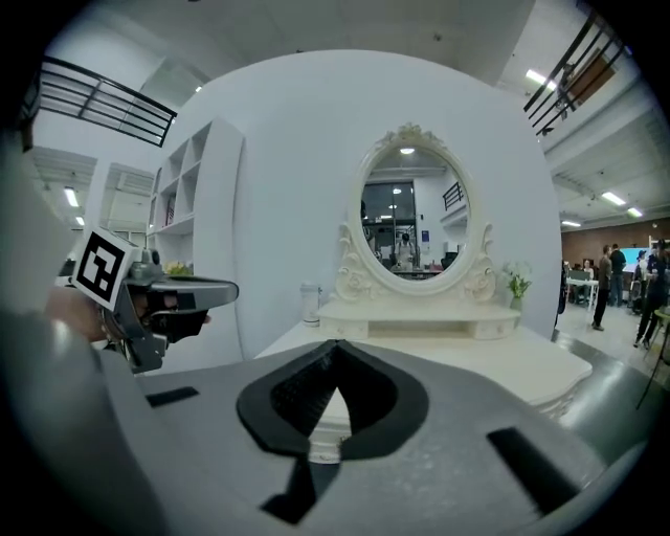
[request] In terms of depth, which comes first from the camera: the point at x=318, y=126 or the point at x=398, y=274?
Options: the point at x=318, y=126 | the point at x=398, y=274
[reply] the point at x=398, y=274
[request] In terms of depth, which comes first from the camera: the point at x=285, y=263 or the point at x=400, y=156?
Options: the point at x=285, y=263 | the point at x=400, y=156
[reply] the point at x=400, y=156
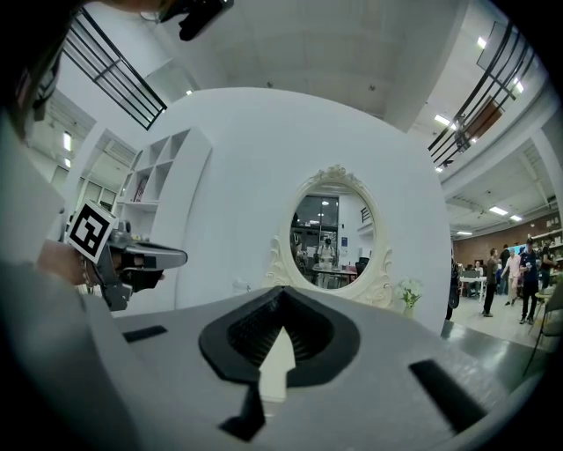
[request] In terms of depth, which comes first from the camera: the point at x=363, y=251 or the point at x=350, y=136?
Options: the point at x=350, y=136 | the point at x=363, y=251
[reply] the point at x=363, y=251
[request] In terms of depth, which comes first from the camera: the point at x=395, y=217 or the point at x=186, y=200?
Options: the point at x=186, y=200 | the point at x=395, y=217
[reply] the point at x=395, y=217
